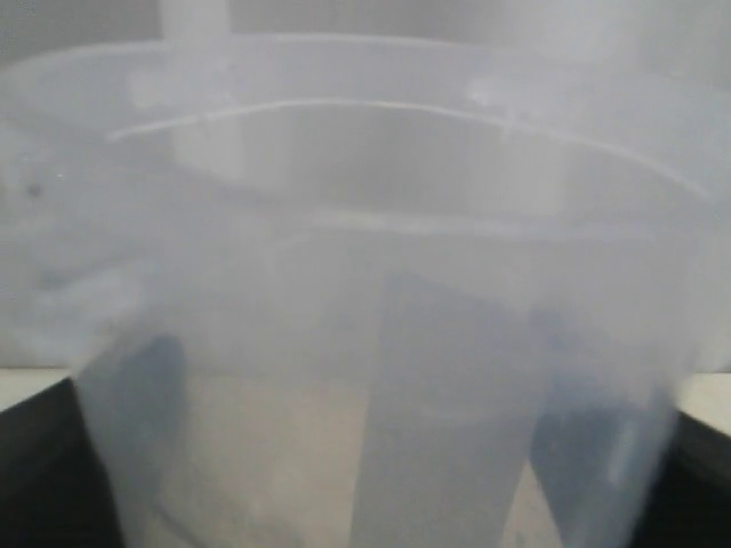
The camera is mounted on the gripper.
camera-to-point at 562,17 distance: 19.7 centimetres
the point at 37,491 camera range: 6.5 centimetres
the point at 599,34 depth estimate: 20.3 centimetres
distant one of the point at 88,22, the point at 692,388: the point at 692,388
